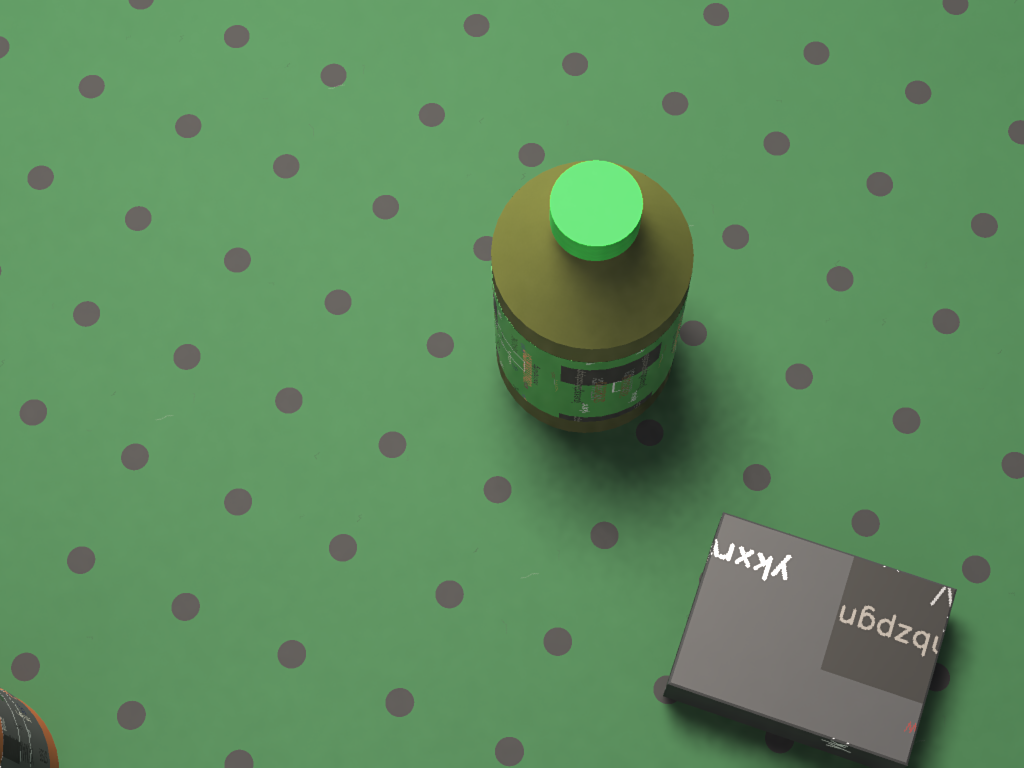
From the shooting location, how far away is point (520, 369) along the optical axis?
715 mm

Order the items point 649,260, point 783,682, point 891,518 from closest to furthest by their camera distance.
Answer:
point 649,260 → point 783,682 → point 891,518

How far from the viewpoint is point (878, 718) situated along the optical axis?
691mm

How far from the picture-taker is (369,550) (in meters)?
0.742

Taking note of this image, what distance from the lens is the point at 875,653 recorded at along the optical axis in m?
0.698

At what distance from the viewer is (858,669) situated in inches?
27.43

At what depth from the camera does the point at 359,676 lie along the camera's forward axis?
28.64 inches

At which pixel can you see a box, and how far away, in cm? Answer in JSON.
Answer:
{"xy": [811, 643], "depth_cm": 70.0}

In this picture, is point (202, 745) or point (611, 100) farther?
point (611, 100)

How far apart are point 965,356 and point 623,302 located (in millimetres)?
180

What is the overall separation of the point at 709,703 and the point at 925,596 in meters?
0.087

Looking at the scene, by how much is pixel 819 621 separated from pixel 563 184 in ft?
0.626

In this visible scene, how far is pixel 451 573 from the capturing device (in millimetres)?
739

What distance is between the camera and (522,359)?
701 mm

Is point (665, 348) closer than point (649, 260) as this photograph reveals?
No

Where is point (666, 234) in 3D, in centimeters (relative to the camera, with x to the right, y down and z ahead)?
(5.2, -5.1, 65.9)

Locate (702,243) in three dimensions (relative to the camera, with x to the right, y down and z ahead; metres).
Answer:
(0.076, -0.056, 0.779)
